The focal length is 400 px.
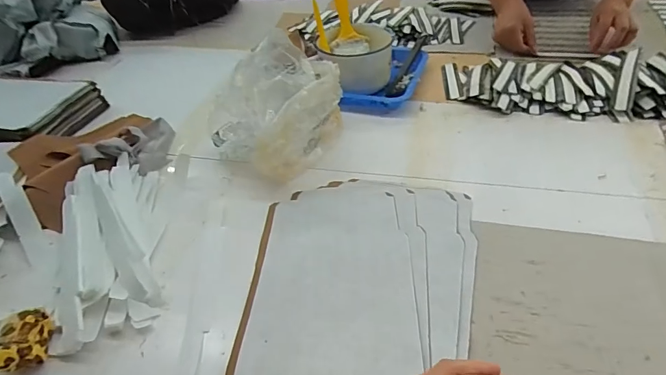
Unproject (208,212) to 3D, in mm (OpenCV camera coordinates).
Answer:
(-171, 34, 548)

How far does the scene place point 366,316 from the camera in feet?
1.328

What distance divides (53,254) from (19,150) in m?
0.192

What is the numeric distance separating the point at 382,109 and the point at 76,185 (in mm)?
486

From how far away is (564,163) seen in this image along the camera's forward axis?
571 mm

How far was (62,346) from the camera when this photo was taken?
402 millimetres

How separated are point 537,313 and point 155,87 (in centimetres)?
78.2

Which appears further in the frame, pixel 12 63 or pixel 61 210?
pixel 12 63

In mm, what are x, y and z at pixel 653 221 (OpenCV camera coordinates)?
(386, 41, 482)

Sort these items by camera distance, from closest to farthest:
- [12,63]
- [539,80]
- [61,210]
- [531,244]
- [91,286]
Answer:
1. [91,286]
2. [531,244]
3. [61,210]
4. [539,80]
5. [12,63]

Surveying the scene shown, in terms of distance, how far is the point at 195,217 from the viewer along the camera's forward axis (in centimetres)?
54.1

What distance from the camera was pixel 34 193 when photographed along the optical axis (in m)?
0.539

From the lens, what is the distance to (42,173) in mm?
564

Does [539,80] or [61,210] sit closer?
[61,210]

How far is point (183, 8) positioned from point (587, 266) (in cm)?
98.3

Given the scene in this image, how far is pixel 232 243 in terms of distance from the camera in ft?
1.651

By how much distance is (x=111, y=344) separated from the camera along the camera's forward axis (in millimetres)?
408

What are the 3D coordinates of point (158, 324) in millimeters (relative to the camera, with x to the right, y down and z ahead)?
(-188, 147, 431)

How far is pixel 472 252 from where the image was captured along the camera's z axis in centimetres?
46.6

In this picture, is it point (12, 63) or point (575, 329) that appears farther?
point (12, 63)

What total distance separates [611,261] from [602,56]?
0.450 metres

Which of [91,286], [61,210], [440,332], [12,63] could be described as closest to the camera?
[440,332]

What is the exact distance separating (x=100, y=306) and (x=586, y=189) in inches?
23.92
